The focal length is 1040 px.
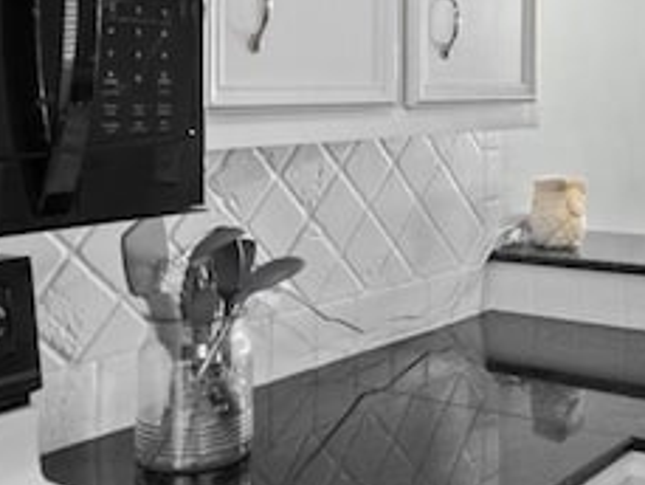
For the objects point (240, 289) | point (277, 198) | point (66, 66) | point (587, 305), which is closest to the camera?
point (66, 66)

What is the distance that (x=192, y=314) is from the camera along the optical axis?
137 centimetres

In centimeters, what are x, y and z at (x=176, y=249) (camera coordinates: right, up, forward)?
(-21, -1, 165)

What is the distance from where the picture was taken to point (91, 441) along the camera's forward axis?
5.14ft

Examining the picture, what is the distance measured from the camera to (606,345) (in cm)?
195

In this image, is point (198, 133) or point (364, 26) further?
point (364, 26)

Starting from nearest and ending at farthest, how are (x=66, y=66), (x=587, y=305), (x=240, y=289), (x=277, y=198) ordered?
(x=66, y=66) < (x=240, y=289) < (x=277, y=198) < (x=587, y=305)

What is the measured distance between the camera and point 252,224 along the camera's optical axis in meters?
1.74

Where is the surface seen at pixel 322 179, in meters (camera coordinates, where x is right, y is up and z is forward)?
(0.00, 0.11, 1.84)

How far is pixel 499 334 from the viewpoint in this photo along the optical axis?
2080mm

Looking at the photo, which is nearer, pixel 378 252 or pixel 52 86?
pixel 52 86

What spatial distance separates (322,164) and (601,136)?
1028 millimetres

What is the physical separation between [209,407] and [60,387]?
0.24 metres

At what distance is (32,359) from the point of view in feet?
4.32

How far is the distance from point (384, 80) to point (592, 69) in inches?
46.0

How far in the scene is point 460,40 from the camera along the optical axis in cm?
170

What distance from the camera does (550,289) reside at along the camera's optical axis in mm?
2160

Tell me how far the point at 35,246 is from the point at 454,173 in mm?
923

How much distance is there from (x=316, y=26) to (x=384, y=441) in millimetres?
581

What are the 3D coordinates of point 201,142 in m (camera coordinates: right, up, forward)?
(-0.13, 0.11, 1.17)

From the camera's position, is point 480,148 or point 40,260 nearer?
point 40,260

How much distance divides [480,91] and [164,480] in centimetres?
79

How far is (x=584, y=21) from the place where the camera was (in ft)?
8.22
